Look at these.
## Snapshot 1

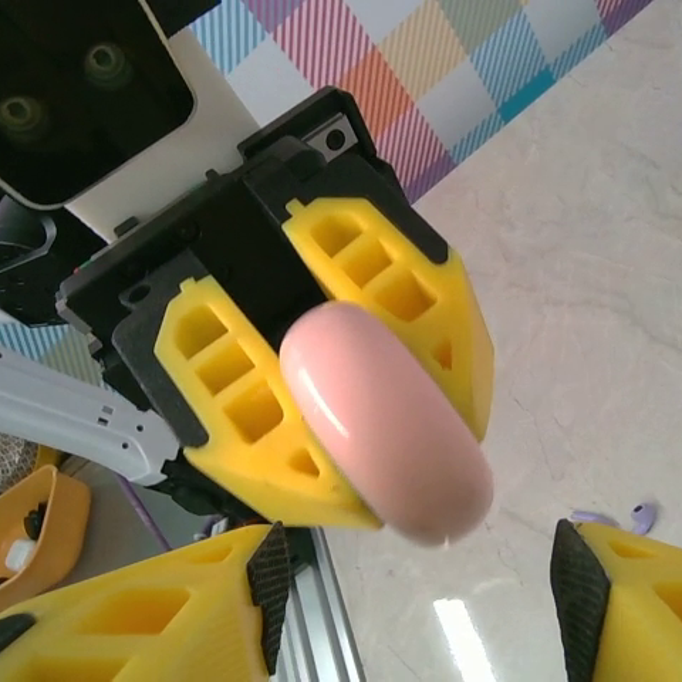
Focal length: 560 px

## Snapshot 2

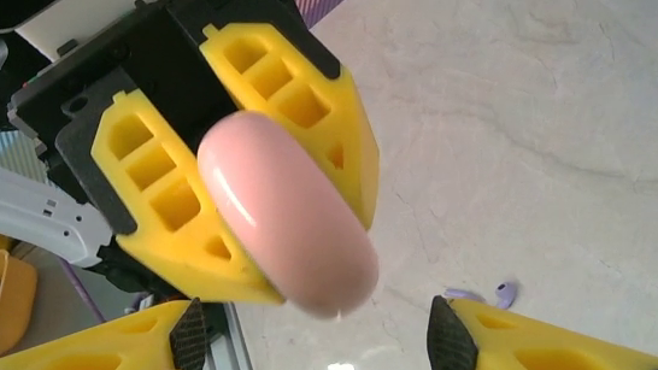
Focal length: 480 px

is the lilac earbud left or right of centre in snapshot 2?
right
